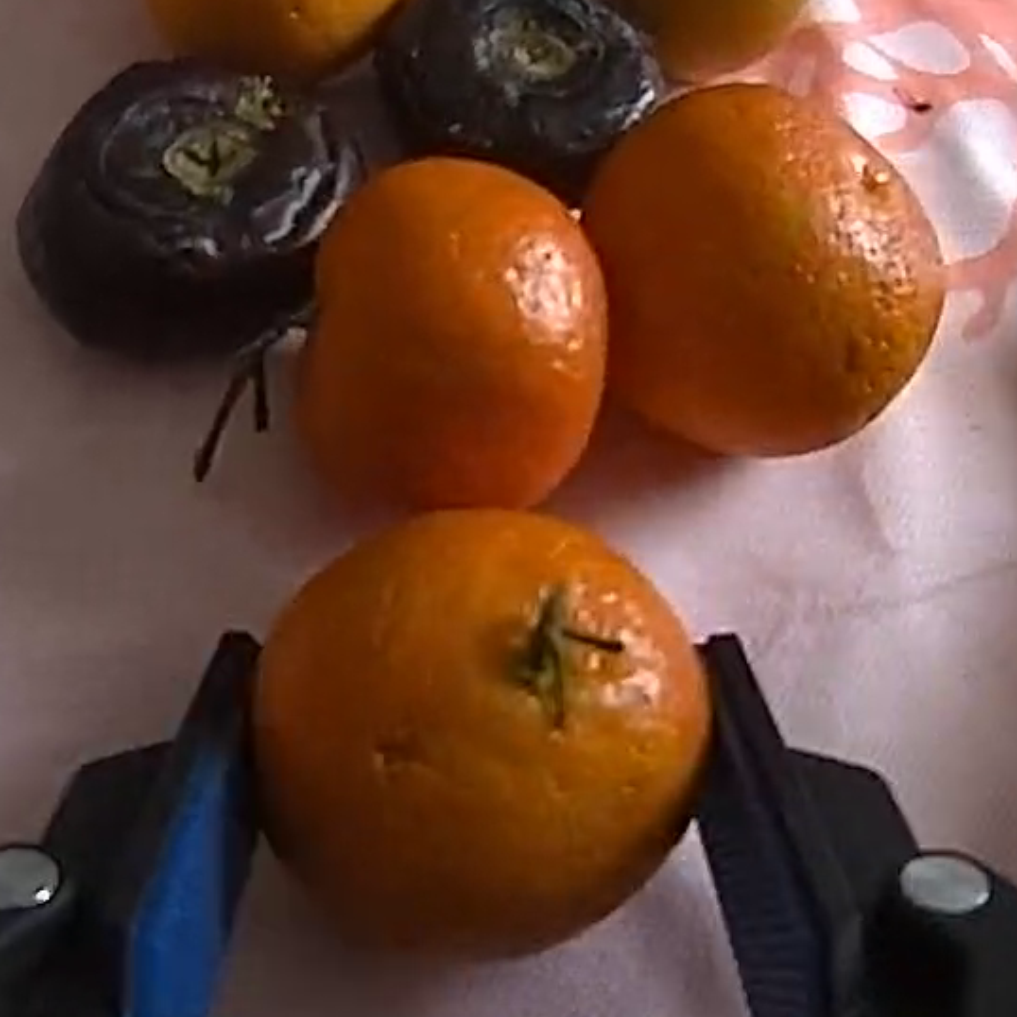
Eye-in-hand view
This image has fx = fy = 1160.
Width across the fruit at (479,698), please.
4.0 centimeters
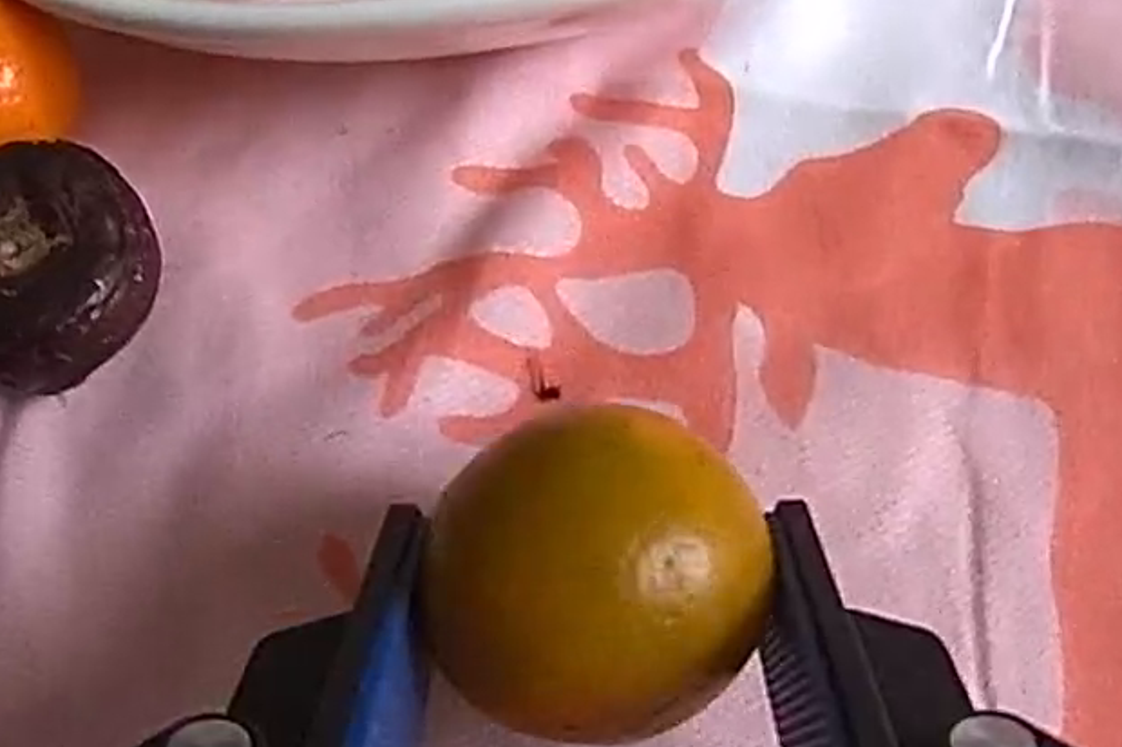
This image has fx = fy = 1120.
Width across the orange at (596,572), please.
3.7 centimeters
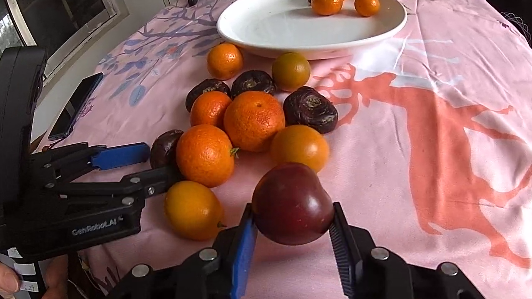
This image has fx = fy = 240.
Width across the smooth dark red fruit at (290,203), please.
3.5 centimeters
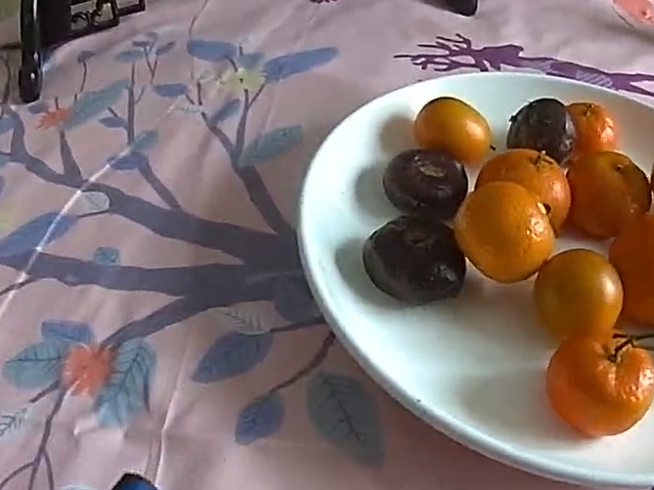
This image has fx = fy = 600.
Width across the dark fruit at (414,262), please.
4.2 centimeters
